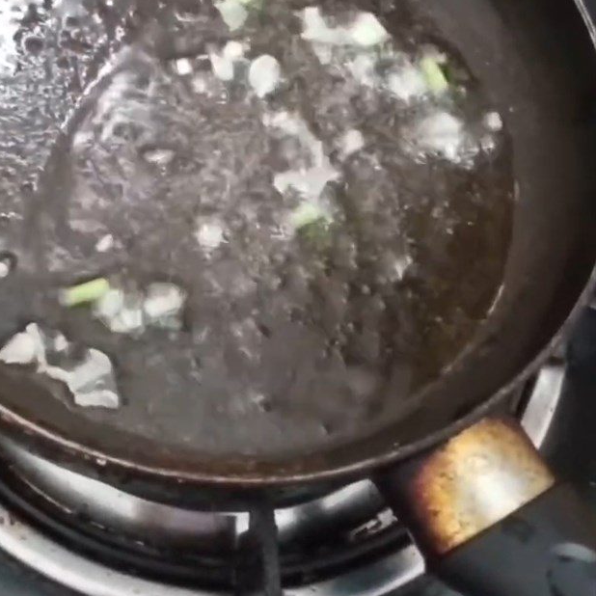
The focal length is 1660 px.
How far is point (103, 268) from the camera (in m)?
0.475
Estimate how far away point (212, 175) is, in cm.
49.7
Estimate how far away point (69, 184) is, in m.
0.487
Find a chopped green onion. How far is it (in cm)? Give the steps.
Position in the image: (85, 292)
Edges: (60, 301), (110, 284)
Size in pixels = √((110 − 60)² + (301 − 284)²) = 53 px
Physical size ≈ 1.5 cm
Depth = focal length × physical size / size in pixels = 1660 × 1.5 / 53 = 47.0 cm
